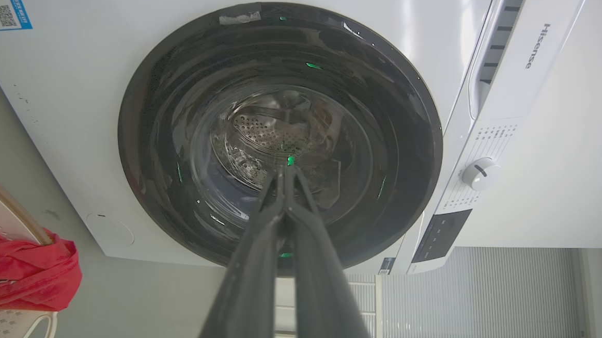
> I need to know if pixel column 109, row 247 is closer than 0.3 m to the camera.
no
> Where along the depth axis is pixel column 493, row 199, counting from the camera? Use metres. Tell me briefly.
0.532 m.
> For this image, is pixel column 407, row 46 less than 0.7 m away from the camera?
yes
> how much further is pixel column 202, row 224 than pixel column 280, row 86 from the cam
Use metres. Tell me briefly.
by 0.124 m
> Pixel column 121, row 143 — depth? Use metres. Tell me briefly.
About 0.373 m.
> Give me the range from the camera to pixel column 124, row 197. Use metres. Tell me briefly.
About 0.500 m from the camera.
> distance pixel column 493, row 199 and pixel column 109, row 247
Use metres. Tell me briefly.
Around 0.886 m, point to point.
